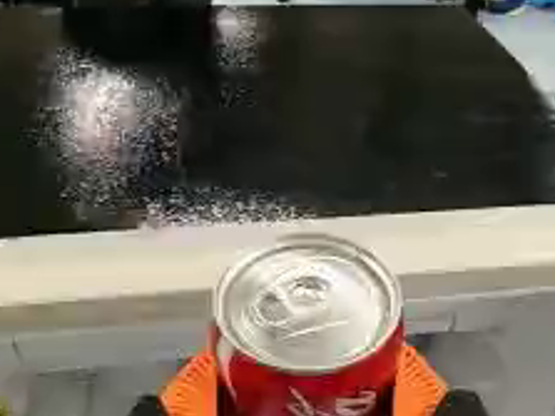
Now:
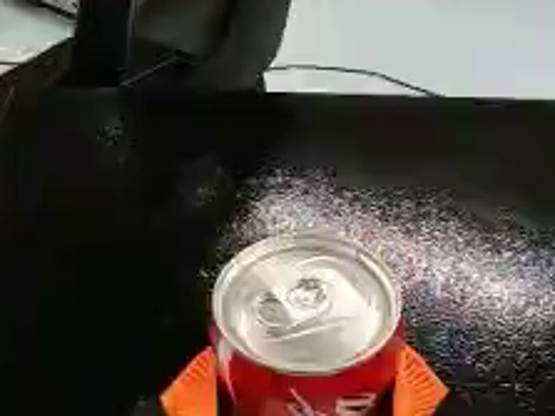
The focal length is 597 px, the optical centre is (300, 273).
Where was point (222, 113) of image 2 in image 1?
[147, 17]
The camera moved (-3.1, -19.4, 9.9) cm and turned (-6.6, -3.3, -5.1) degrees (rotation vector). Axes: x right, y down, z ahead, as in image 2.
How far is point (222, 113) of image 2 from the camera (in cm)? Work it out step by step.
Same point in image 1: (147, 17)
Lens distortion: small
Without the rotation = (147, 17) rotated by (6.6, 3.3, 5.1) degrees = (203, -77)
Disparity in y = -77 - 113 = -190 px
Pixels from centre = -77 - 273 = -350 px
Depth = (focal length × move down - pixels from centre × move ahead) / disparity = (597 × (-19.4) - (-350) × 9.9) / (-190) = (-11581.8 - (-3465)) / (-190) = -8116.8 / (-190) = 42.7 cm
